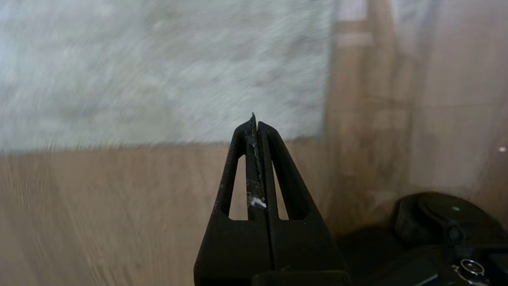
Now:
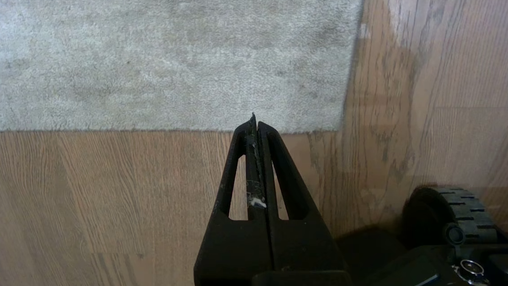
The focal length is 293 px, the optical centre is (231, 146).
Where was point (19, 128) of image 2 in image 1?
[12, 149]
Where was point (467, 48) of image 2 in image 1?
[443, 48]
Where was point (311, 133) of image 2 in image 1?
[294, 140]
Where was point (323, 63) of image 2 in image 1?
[300, 71]
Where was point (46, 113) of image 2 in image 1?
[37, 135]
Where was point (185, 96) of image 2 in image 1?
[168, 110]
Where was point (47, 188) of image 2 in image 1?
[43, 205]
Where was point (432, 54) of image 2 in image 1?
[409, 56]
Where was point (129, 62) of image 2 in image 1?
[112, 81]
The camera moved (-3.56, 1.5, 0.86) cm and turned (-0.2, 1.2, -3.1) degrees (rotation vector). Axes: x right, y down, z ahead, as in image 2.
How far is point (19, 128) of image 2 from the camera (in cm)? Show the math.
Same point in image 1: (12, 149)
Lens distortion: small
Corrected for the turn = (12, 149) rotated by (0.2, -1.2, 3.1) degrees = (2, 136)
Parallax in x = 2 - 19 = -17 px
Pixels from centre = 2 - 231 = -229 px
Depth = (focal length × move right - pixels from centre × move ahead) / parallax = (293 × (-3.56) - (-229) × 0.86) / (-17) = (-1043.08 - (-196.94)) / (-17) = -846.14 / (-17) = 49.8 cm
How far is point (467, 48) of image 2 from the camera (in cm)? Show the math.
Same point in image 1: (443, 48)
Lens distortion: small
Corrected for the turn = (443, 48) rotated by (0.2, -1.2, 3.1) degrees = (439, 60)
Parallax in x = 439 - 467 = -28 px
Pixels from centre = 439 - 231 = 208 px
Depth = (focal length × move right - pixels from centre × move ahead) / parallax = (293 × (-3.56) - 208 × 0.86) / (-28) = (-1043.08 - 178.88) / (-28) = -1221.96 / (-28) = 43.6 cm
